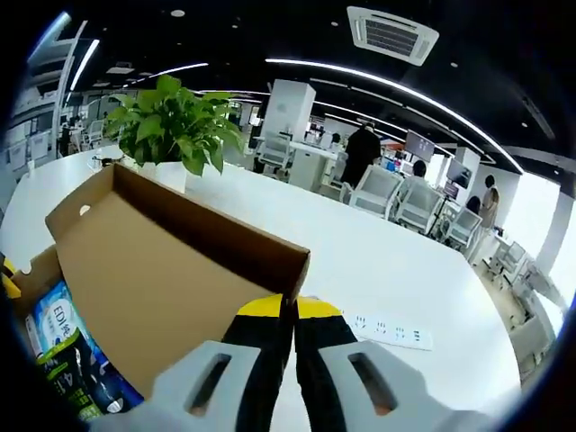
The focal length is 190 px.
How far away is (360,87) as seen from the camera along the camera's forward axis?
3758mm

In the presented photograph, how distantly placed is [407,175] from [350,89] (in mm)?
3029

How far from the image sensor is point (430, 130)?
13.790ft

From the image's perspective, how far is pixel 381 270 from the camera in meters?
0.410

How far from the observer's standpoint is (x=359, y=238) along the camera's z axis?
0.537 metres

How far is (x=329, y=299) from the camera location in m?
0.303

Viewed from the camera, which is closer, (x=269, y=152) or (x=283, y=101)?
(x=269, y=152)

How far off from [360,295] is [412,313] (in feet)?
0.424

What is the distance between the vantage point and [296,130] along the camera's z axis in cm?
492.2

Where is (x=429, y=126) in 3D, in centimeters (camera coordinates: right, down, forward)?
(400.5, -246.1, 388.6)

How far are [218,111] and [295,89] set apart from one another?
520.4 centimetres

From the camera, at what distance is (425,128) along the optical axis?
166.83 inches

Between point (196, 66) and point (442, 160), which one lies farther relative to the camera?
point (442, 160)

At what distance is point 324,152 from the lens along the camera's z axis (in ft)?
9.971

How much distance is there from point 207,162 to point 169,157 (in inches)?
4.11

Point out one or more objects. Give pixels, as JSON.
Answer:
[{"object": "hinged brown cardboard lid", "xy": [171, 270]}]

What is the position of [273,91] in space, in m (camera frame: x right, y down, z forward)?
(-0.462, -3.482, 4.630)

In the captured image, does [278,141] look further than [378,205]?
Yes
